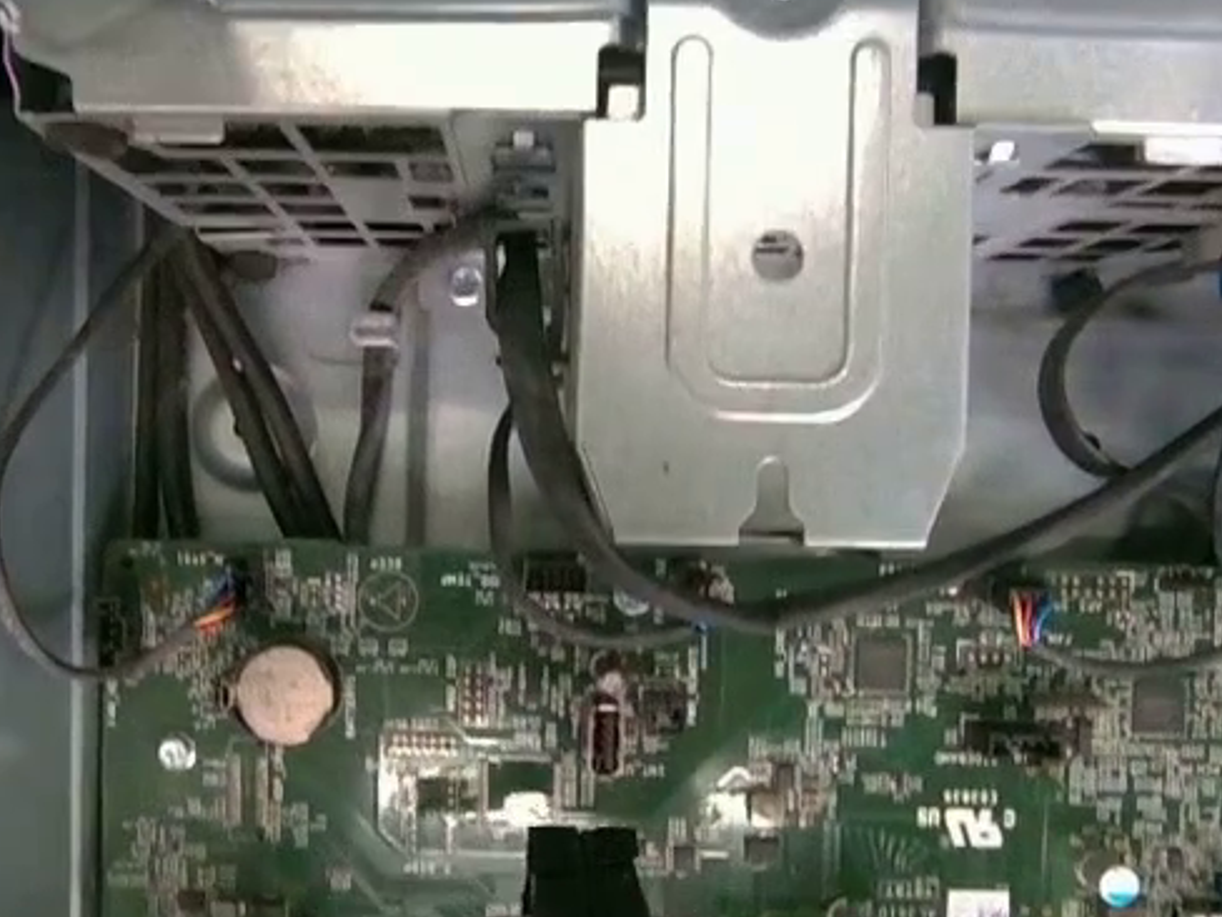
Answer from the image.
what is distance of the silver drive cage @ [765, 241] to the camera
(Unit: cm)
Seen from the camera, the silver drive cage @ [765, 241] lies at a depth of 12.3cm.
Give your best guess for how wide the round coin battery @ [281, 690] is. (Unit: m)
The round coin battery @ [281, 690] measures 0.021m across.
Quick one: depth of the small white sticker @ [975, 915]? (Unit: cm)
Along the camera's viewing axis, the small white sticker @ [975, 915] is 20.6cm out.
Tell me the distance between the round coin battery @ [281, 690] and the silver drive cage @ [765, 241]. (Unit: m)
The distance of the round coin battery @ [281, 690] from the silver drive cage @ [765, 241] is about 0.132m.
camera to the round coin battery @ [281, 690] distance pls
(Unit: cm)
The round coin battery @ [281, 690] appears at a camera distance of 20.1cm.
